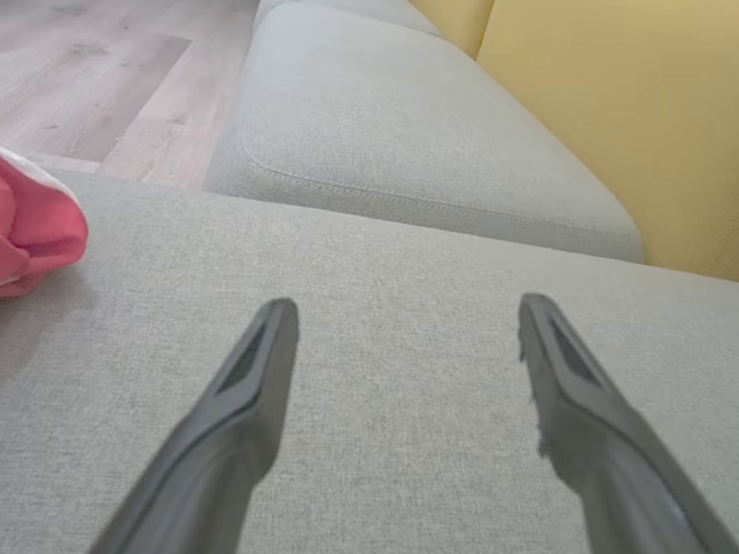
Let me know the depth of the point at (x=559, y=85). 109.4 cm.
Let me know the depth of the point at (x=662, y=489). 6.5 cm.
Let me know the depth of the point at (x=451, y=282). 40.1 cm.
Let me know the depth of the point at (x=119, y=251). 35.2 cm.
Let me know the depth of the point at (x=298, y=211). 47.7 cm.
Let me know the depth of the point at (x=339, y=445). 26.0 cm.
